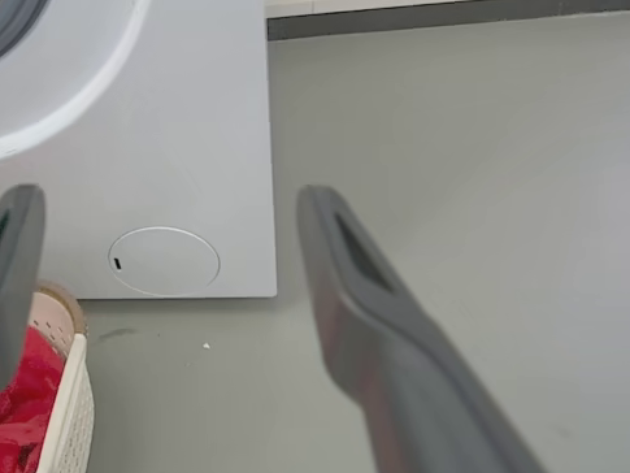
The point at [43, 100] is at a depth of 505 millimetres.
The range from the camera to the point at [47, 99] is 504 millimetres.
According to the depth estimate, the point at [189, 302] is 730 millimetres from the camera.
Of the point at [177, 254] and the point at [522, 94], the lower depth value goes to the point at [177, 254].
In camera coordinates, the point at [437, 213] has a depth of 840 millimetres.
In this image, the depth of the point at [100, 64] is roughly 487 millimetres.
